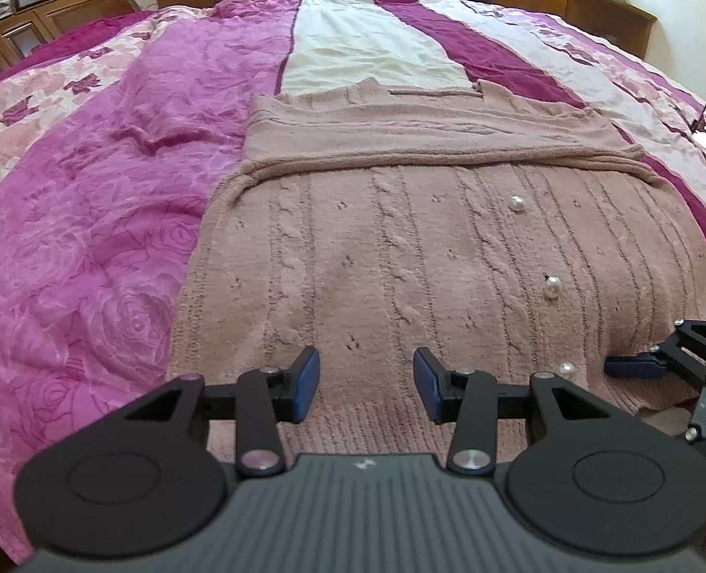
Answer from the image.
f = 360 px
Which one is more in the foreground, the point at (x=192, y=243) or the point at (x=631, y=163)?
The point at (x=192, y=243).
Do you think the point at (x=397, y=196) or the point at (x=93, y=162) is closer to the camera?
The point at (x=397, y=196).
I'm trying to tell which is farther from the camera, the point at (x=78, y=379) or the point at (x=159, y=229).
The point at (x=159, y=229).
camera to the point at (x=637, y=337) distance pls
21 cm.
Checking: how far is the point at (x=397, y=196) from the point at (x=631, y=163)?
28 cm.
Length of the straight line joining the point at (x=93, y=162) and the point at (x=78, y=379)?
31 cm.
